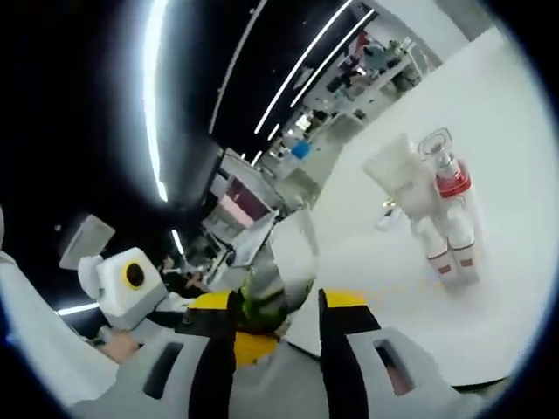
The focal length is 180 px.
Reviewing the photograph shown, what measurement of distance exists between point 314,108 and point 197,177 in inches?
193.57

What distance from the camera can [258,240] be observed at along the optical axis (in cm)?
73.7

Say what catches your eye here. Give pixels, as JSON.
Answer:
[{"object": "desk", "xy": [515, 175]}]

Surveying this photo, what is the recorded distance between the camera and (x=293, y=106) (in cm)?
471.9

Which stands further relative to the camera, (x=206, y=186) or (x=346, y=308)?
(x=206, y=186)

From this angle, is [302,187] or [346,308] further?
[302,187]

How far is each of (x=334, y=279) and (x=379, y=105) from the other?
2.29 m

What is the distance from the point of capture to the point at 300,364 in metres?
0.26

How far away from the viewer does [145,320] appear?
0.12m

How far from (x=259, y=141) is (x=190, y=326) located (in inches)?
228.96

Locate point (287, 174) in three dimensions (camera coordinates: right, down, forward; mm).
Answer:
(225, -707, 3538)

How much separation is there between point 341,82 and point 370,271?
5.17 metres

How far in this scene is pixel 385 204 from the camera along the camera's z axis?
0.39 meters

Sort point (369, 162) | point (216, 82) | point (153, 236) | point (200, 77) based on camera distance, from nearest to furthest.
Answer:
point (369, 162), point (200, 77), point (216, 82), point (153, 236)

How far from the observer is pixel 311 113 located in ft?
15.44

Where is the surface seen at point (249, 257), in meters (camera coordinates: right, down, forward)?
(-0.101, 0.179, 0.679)

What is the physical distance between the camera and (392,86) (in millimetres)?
2270

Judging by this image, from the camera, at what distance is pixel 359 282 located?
30.8cm
